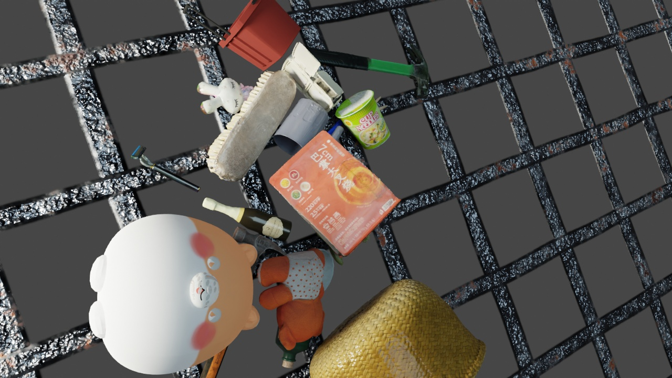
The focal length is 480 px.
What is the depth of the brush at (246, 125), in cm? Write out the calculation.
Opposite edges: (288, 73), (216, 175)
Physical size across the view ~ 26.0 cm
Size in pixels = sqrt((288 - 216)**2 + (175 - 73)**2) = 125 px
Depth = focal length * physical size / size in pixels = 480 * 26.0 / 125 = 99.8 cm
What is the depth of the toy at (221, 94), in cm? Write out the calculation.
Opposite edges: (197, 86), (253, 88)
Physical size across the view ~ 11.9 cm
Size in pixels = sqrt((253 - 197)**2 + (88 - 86)**2) = 56 px
Depth = focal length * physical size / size in pixels = 480 * 11.9 / 56 = 102.0 cm
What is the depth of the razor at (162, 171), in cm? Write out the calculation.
Opposite edges: (135, 149), (196, 191)
Physical size across the view ~ 14.9 cm
Size in pixels = sqrt((196 - 135)**2 + (191 - 149)**2) = 74 px
Depth = focal length * physical size / size in pixels = 480 * 14.9 / 74 = 96.6 cm
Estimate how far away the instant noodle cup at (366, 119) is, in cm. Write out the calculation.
Opposite edges: (349, 97), (383, 143)
Physical size across the view ~ 12.9 cm
Size in pixels = sqrt((383 - 349)**2 + (143 - 97)**2) = 57 px
Depth = focal length * physical size / size in pixels = 480 * 12.9 / 57 = 108.6 cm
